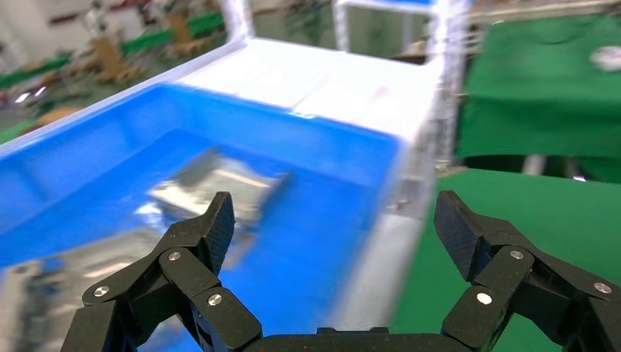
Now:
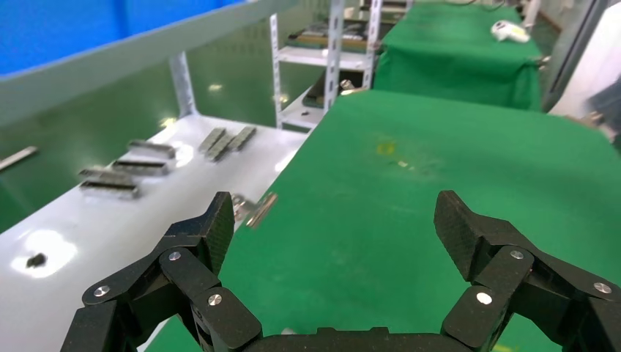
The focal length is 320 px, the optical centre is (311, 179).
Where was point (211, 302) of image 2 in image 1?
on the gripper
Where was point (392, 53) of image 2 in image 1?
[480, 103]
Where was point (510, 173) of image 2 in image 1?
out of view
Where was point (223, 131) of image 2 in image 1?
hidden
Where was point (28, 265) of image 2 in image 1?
out of view
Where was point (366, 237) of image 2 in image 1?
out of view
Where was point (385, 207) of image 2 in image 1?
out of view
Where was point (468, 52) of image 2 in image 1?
[570, 95]
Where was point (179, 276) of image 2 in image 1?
on the gripper
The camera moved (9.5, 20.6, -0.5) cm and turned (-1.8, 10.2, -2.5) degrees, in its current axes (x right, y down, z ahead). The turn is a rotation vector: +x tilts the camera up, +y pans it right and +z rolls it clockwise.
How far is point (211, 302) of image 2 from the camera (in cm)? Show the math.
In image 1: it moves with the camera, so can't triangulate
Estimated depth ≈ 8.8 cm
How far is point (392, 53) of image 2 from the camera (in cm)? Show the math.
In image 1: (480, 103)
Lens distortion: small
With the camera's turn undone = (480, 103) rotated by (1.8, -10.2, 2.5) degrees = (417, 104)
Shift in y = 104 − 53 = 51 px
Pixels from centre = 104 − 179 = -75 px
Depth = (focal length × move down − pixels from centre × move ahead) ÷ shift = (320 × 20.6 − (-75) × (-0.5)) ÷ 51 = (6592 − 37.5) ÷ 51 = 6554.5 ÷ 51 = 128.5 cm
